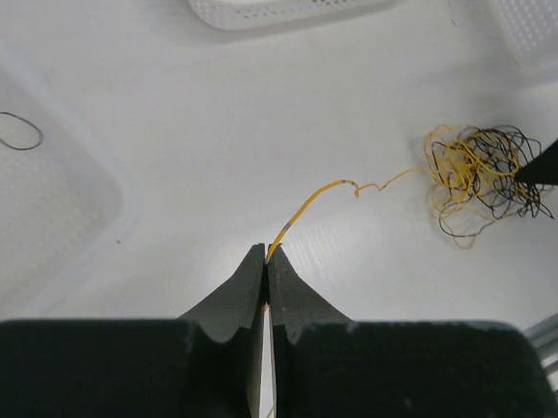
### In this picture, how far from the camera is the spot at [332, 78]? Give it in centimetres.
48.2 cm

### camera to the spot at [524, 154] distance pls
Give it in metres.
0.523 m

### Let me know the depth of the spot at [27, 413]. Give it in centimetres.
2.8 cm

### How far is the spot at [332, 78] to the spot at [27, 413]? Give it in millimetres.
496 mm

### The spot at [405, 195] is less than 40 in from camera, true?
yes

